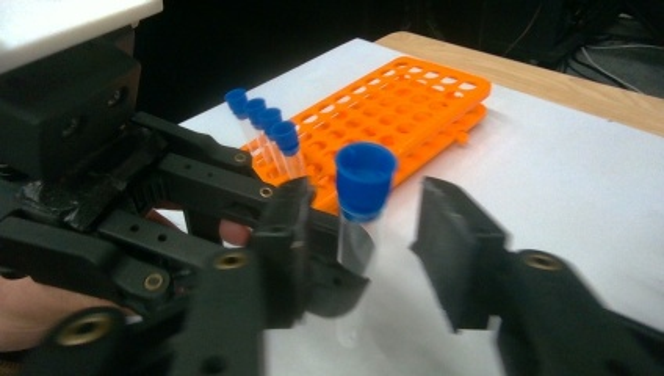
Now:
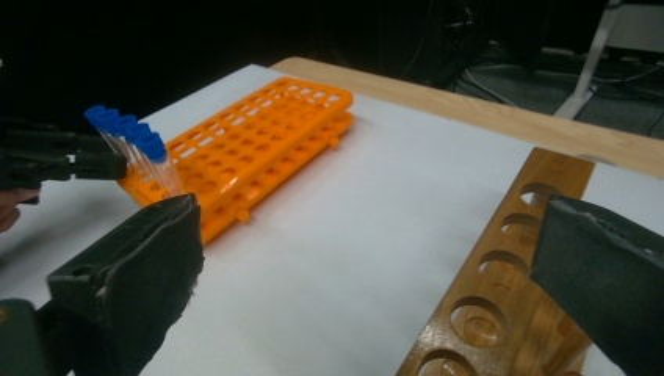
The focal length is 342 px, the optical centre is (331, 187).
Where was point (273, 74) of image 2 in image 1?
[381, 50]
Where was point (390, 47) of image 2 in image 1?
[496, 21]
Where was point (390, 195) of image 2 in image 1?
[535, 211]
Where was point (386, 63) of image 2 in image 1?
[487, 38]
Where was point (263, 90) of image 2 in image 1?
[381, 70]
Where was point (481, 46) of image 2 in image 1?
[608, 20]
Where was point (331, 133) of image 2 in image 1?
[460, 128]
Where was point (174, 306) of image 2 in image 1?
on the gripper
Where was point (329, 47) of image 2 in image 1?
[424, 19]
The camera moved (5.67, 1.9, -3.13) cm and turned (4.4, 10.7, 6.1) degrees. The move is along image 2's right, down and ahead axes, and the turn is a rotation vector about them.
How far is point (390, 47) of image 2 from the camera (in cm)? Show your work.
In image 1: (496, 21)
Lens distortion: small
Corrected for the turn = (496, 21) rotated by (-4.4, -10.7, -6.1) degrees = (404, 50)
Parallax in x = 404 - 390 = 14 px
Pixels from centre = 404 - 331 = 73 px
Depth = (focal length * move right - pixels from centre * move ahead) / parallax = (342 * 5.67 - 73 * (-3.13)) / 14 = (1939.14 - (-228.49)) / 14 = 2167.63 / 14 = 154.8 cm
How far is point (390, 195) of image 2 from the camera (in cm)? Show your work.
In image 1: (535, 211)
Lens distortion: small
Corrected for the turn = (535, 211) rotated by (-4.4, -10.7, -6.1) degrees = (460, 217)
Parallax in x = 460 - 390 = 70 px
Pixels from centre = 460 - 331 = 129 px
Depth = (focal length * move right - pixels from centre * move ahead) / parallax = (342 * 5.67 - 129 * (-3.13)) / 70 = (1939.14 - (-403.77)) / 70 = 2342.91 / 70 = 33.5 cm
